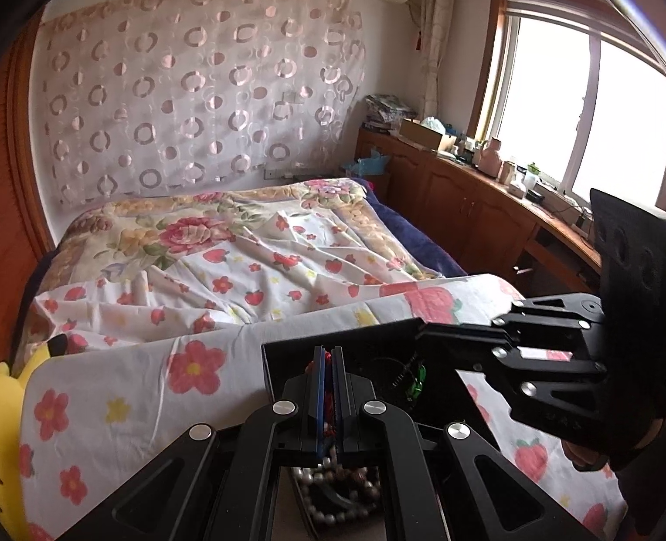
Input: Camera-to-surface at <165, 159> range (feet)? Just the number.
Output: 4.6
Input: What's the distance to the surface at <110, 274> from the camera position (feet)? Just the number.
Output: 1.9
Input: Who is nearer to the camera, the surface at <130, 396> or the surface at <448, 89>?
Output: surface at <130, 396>
